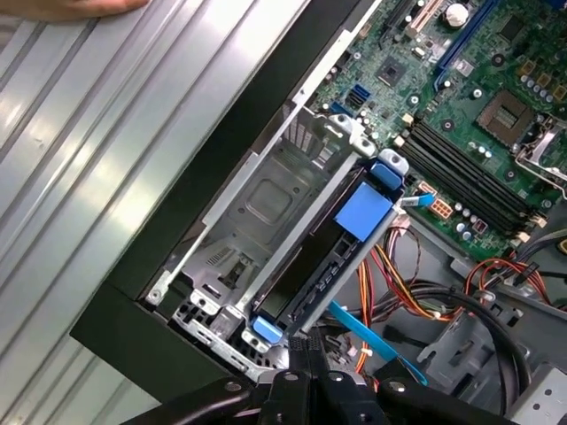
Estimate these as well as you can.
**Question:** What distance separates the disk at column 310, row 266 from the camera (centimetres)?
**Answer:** Roughly 19.3 centimetres.

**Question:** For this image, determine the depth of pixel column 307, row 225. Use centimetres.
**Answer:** Looks like 19.1 centimetres.

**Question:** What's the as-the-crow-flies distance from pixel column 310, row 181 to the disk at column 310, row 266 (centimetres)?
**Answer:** Just about 15.8 centimetres.

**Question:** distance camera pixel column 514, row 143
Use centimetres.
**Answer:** Pixel column 514, row 143 sits about 32.0 centimetres away.

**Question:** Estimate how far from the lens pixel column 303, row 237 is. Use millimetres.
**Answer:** Depth: 197 millimetres.

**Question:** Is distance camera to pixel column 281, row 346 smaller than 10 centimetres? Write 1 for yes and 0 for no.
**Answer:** 0

